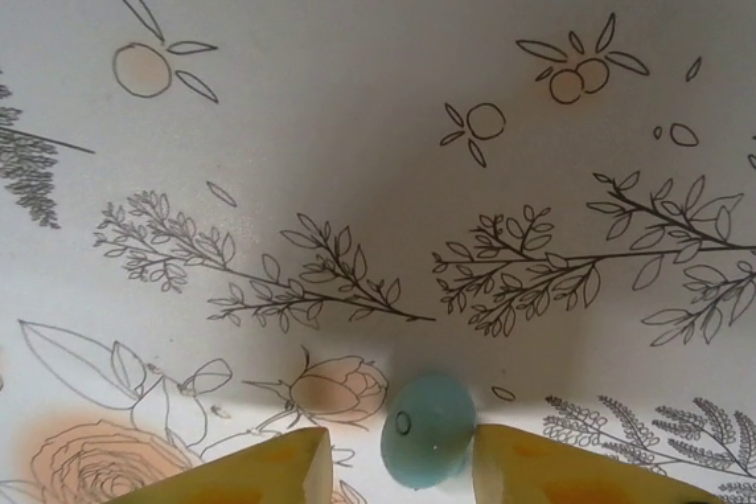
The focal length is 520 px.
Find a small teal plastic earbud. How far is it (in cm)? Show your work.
Pixel: (428, 427)
Edge pixels: (412, 486), (444, 376)
Apparent size = √((444 - 412)² + (486 - 376)²) = 115 px
Actual size ≈ 2.2 cm
Distance from the camera = focal length · actual size / apparent size = 520 · 2.2 / 115 = 9.9 cm
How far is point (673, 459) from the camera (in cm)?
10.7
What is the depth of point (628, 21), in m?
0.073
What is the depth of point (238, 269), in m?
0.090
